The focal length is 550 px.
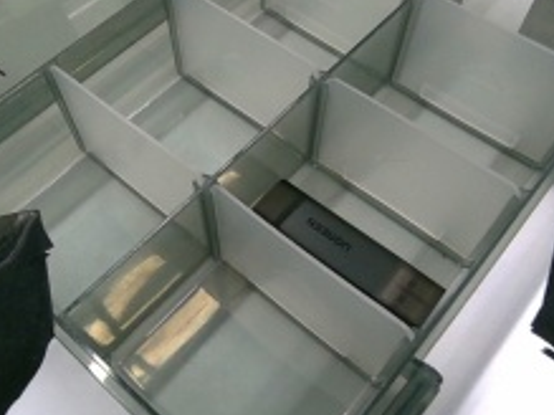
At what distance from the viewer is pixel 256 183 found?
0.17 meters

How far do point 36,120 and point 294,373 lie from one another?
5.20 inches

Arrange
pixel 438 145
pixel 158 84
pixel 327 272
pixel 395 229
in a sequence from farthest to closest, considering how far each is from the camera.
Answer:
pixel 158 84 > pixel 395 229 > pixel 438 145 > pixel 327 272

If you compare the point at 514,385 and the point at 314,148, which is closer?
the point at 514,385

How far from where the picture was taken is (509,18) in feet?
0.71

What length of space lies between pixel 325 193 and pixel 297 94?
3.4 centimetres

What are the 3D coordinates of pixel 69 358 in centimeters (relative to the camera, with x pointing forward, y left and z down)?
(15.6, 6.1, 4.4)

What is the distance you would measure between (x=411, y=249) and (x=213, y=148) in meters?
0.08

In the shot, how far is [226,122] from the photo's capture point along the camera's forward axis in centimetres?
20.3

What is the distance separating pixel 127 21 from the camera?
177mm

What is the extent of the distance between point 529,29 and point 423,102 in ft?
0.16

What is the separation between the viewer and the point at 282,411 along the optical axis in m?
0.15

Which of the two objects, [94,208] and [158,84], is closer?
[94,208]

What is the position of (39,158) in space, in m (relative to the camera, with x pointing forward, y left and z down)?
(0.193, 0.085, -0.017)

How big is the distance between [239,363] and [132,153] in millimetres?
69

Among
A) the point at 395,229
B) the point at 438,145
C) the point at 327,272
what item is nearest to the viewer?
the point at 327,272

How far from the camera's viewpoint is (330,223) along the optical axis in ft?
0.55

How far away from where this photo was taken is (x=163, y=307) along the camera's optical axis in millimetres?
164

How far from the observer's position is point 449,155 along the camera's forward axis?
14.5cm

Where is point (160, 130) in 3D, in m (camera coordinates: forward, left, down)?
(0.200, 0.043, -0.028)

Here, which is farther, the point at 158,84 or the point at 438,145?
the point at 158,84

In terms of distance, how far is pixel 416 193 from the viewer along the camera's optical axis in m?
0.17

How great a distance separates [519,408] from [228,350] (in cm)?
8.3
